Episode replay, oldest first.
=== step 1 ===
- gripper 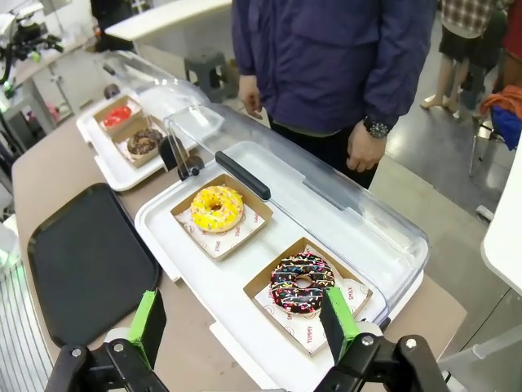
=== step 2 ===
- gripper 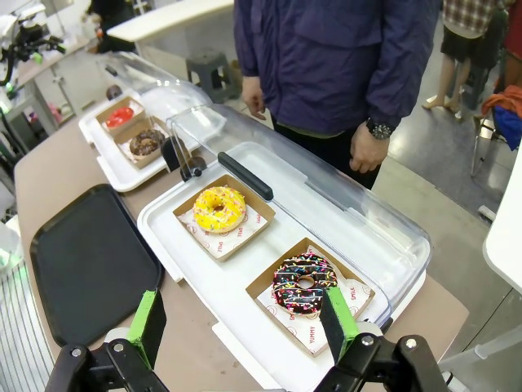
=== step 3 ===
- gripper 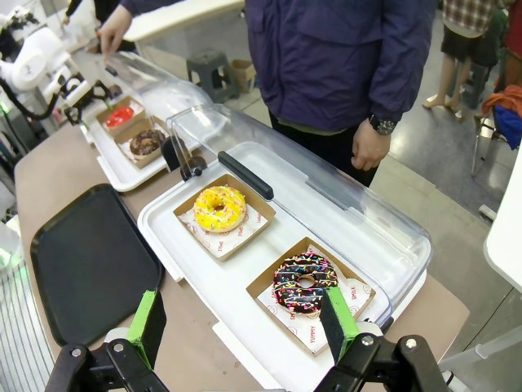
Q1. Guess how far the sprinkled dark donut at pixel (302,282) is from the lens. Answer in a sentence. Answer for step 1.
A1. In camera coordinates, the sprinkled dark donut at pixel (302,282) has a depth of 41.6 centimetres.

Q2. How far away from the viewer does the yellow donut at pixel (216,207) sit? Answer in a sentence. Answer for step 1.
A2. The yellow donut at pixel (216,207) is at a depth of 52.7 centimetres.

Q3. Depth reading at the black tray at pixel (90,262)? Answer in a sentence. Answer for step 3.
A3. Along the camera's viewing axis, the black tray at pixel (90,262) is 51.7 centimetres out.

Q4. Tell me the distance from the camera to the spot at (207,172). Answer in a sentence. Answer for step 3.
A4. The camera is separated from the spot at (207,172) by 59.7 centimetres.

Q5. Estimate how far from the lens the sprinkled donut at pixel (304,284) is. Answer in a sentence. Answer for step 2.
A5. The camera's distance to the sprinkled donut at pixel (304,284) comes out to 41.4 centimetres.

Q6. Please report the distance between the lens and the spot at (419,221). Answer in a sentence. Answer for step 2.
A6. The range from the camera to the spot at (419,221) is 144.7 centimetres.

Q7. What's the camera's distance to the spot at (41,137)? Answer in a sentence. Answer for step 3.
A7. The z-distance from the camera to the spot at (41,137) is 167.4 centimetres.

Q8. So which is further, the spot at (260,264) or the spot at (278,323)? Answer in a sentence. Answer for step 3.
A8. Looking at the spot at (260,264) and the spot at (278,323), the one further back is the spot at (260,264).

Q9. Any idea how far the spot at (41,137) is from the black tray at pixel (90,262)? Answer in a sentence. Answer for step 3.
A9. The distance of the spot at (41,137) from the black tray at pixel (90,262) is about 179.9 centimetres.

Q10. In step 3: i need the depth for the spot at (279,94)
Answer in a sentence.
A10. The range from the camera to the spot at (279,94) is 67.2 centimetres.

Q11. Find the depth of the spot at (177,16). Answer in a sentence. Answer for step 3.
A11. From where the picture was taken, the spot at (177,16) is about 130.1 centimetres away.

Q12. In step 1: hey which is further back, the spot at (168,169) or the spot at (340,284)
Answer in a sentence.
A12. Comparing the spot at (168,169) with the spot at (340,284), the object at greater depth is the spot at (168,169).

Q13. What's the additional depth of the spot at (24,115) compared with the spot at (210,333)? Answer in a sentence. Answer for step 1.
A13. Relative to the camera, the spot at (24,115) is deeper than the spot at (210,333) by 116.1 centimetres.

